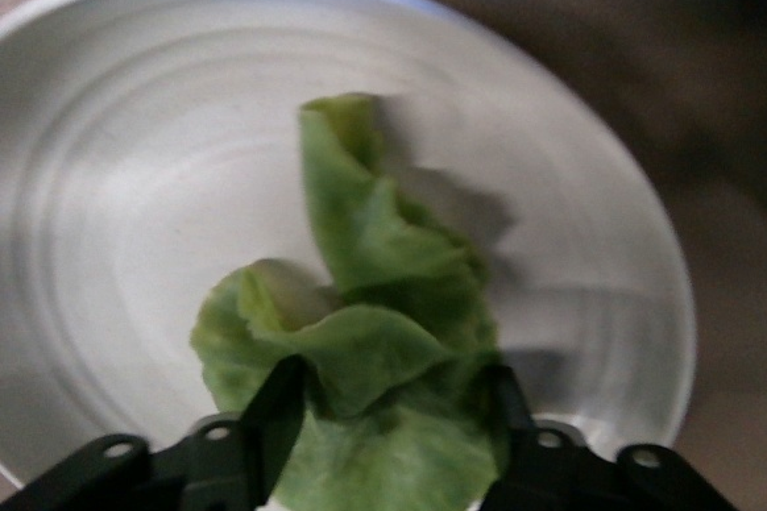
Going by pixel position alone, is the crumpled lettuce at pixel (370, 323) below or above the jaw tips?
In the 2D image, the crumpled lettuce at pixel (370, 323) is above the jaw tips.
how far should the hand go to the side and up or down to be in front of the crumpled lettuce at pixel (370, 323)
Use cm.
Shift 0.1 cm to the left and 4.2 cm up.
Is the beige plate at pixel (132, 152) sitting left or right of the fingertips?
Looks like left.
